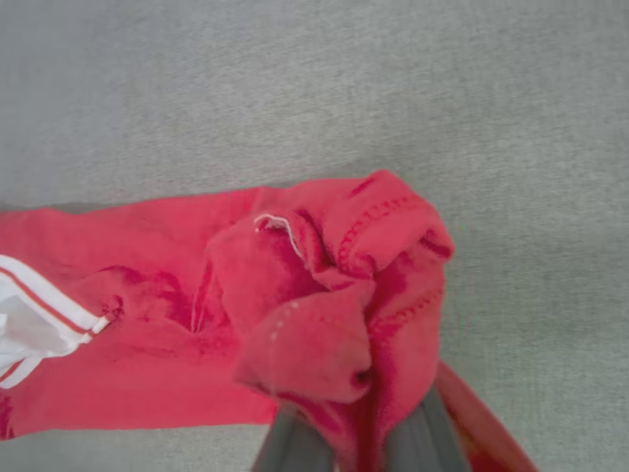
Camera-to-point [3, 202] range?
28.2 centimeters

Is point [85, 99] in front of point [125, 295], as seen from the camera? (yes/no)
no

From the camera's point of view, which is nearer: the garment at [164, 315] or point [48, 189]?
the garment at [164, 315]

i need the depth for point [294, 151]
18.4 centimeters

